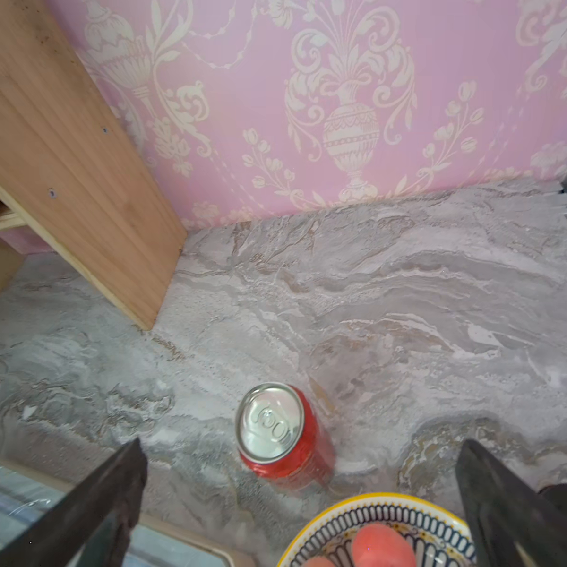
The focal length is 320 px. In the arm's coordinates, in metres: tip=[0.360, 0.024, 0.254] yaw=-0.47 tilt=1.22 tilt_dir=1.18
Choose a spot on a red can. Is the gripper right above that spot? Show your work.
Red can: pixel (280, 437)
Going straight down, the gripper lands at: (359, 540)
Gap right in the image ≈ -0.043 m
Gap up in the image ≈ 0.049 m
Image right, in the arm's axes = (cos(yaw), sin(yaw)) = (cos(-0.47), sin(-0.47)) = (0.892, -0.453)
Image up, in the arm's axes = (-sin(yaw), cos(yaw)) = (0.453, 0.892)
Move = gap right × image right + gap up × image up = -0.043 × (0.892, -0.453) + 0.049 × (0.453, 0.892) = (-0.016, 0.063) m
New position = tip + move = (0.360, 0.024) + (-0.016, 0.063) = (0.344, 0.087) m
Length of the move = √((-0.016)² + 0.063²) = 0.065 m
Lined up (within 0.02 m)? 0.065 ≥ 0.02, so no
